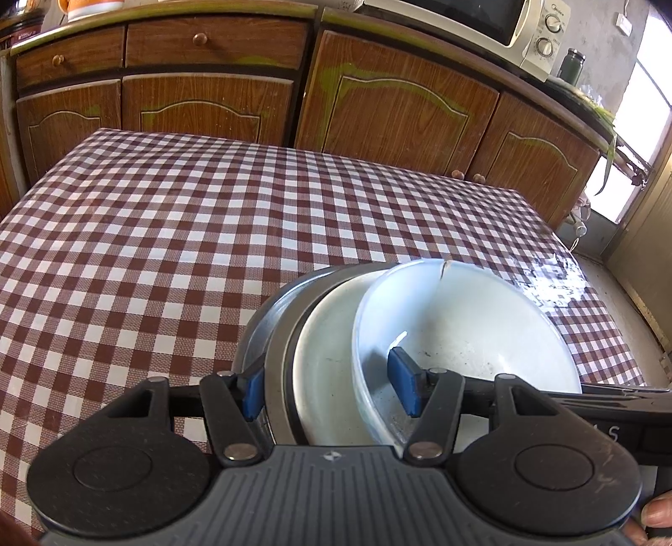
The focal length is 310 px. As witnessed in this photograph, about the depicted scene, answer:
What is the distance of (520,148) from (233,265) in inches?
25.51

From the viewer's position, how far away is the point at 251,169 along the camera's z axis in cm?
37.3

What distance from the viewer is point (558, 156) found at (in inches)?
22.09

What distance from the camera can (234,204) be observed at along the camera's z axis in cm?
31.7

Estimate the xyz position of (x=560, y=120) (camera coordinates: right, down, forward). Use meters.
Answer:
(0.512, -0.374, 0.497)

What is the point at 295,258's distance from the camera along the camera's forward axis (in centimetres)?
28.2

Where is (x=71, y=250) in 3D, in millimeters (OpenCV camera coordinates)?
(-250, -34, 219)

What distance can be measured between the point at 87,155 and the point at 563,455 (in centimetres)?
54.8

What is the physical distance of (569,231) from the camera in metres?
0.707

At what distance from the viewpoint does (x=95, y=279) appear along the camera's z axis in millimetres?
210

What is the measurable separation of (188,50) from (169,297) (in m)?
0.495

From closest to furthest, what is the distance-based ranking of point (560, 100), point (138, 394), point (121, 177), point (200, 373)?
point (138, 394) < point (200, 373) < point (121, 177) < point (560, 100)

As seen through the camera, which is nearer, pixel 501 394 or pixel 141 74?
pixel 501 394

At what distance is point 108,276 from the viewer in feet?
0.705

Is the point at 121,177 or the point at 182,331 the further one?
the point at 121,177

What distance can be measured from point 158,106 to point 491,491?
692 mm

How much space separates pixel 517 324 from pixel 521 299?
0.015m

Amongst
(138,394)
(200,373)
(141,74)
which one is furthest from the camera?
(141,74)

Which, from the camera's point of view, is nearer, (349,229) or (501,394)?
(501,394)

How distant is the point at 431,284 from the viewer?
161 millimetres

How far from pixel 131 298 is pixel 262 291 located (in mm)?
109

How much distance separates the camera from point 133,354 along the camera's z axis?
18.2 centimetres

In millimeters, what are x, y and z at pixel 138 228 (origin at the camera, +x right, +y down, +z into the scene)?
(-193, -56, 262)
